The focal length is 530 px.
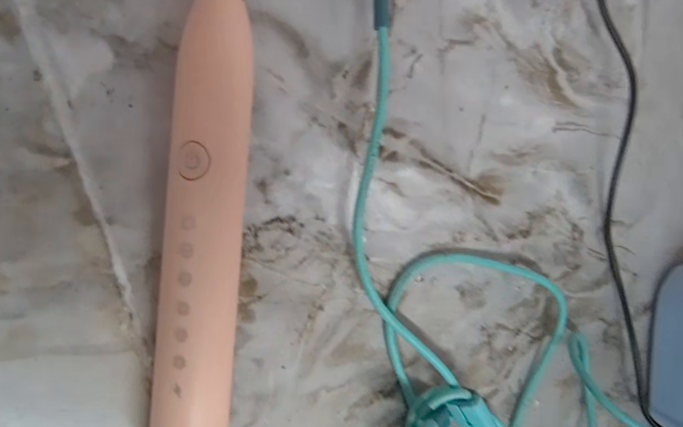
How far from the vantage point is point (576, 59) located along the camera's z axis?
0.934 ft

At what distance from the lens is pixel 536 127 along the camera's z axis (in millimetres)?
270

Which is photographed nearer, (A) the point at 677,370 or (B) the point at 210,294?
(B) the point at 210,294

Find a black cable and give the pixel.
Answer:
[632, 93]

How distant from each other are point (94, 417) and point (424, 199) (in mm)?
147

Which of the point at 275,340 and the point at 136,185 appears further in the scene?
the point at 275,340

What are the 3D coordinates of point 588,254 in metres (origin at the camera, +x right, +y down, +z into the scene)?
(0.118, 0.020, 0.303)

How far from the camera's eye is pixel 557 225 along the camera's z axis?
0.286 m

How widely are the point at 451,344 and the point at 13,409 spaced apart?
6.97 inches

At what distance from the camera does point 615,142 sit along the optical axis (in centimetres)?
31.0

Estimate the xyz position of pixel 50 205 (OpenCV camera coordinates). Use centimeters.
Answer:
(-8.4, -0.2, 13.9)

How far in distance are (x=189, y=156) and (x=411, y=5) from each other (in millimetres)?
116

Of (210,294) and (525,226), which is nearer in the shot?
(210,294)

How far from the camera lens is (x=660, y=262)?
1.136ft

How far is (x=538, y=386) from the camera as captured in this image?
28.8cm

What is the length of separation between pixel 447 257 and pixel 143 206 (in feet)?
0.429

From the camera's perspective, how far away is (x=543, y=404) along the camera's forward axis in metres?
0.291

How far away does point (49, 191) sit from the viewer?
13.9cm

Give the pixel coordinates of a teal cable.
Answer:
(383, 71)
